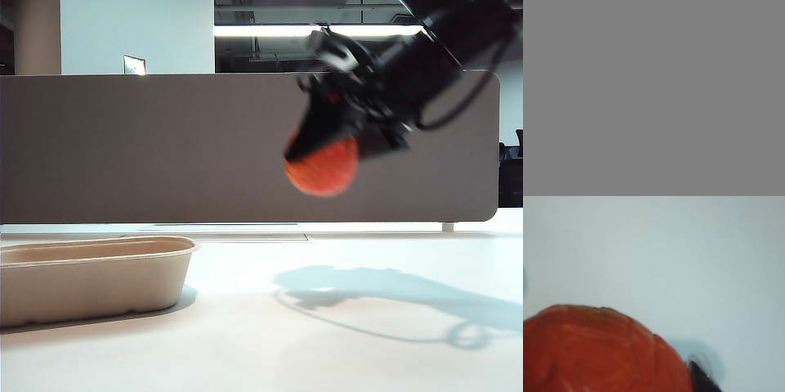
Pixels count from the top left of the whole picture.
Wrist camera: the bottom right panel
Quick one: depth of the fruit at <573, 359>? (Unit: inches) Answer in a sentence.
I'd say 2.7 in.
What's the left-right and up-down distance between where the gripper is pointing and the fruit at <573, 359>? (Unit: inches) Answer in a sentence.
Adjust 0.0 in to the left and 1.0 in up.
